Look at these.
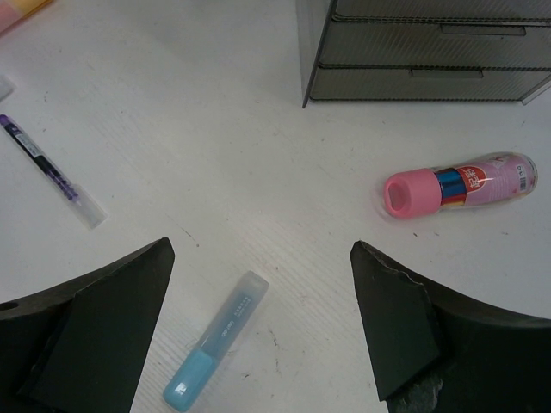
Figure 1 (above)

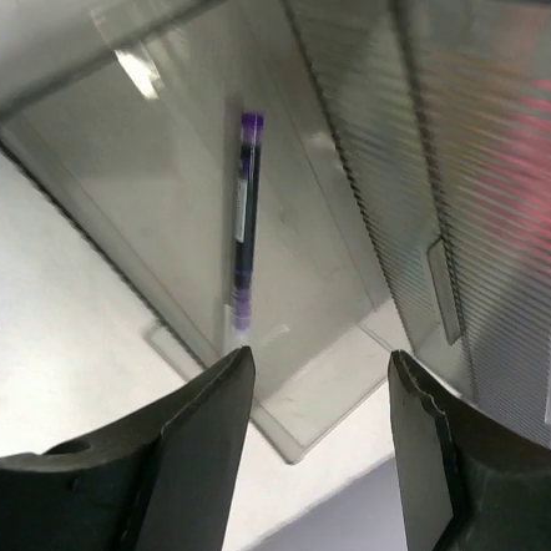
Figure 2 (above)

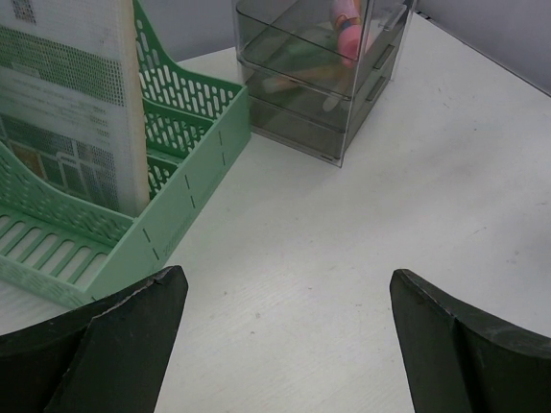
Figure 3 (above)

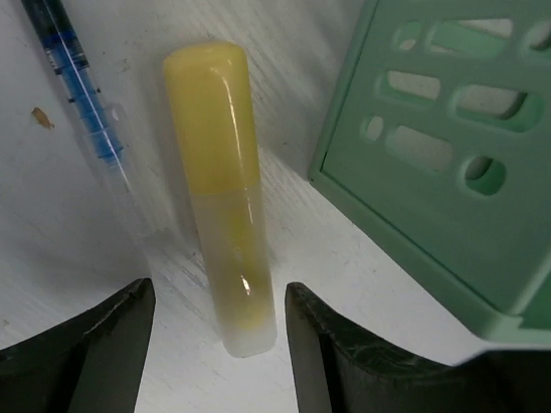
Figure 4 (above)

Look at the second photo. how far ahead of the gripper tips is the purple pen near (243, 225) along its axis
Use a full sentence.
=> Moving straight along its axis, the tool tip reaches the level of the purple pen near (243, 225) after 0.099 m.
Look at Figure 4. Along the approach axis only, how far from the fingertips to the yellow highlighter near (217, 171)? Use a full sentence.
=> The approach-axis offset between the TCP and the yellow highlighter near (217, 171) is 0.010 m.
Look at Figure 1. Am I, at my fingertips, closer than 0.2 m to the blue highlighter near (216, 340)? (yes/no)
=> yes
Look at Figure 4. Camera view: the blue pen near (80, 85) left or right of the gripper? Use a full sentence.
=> To reach the blue pen near (80, 85), the hand has to go left.
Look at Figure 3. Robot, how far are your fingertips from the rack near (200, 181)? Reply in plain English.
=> Straight-line range from the fingertips to the rack near (200, 181): 0.335 m.
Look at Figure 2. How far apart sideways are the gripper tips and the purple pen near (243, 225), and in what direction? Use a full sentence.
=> In the left-right direction, the purple pen near (243, 225) is displaced from the claw by 0.042 m to the left.
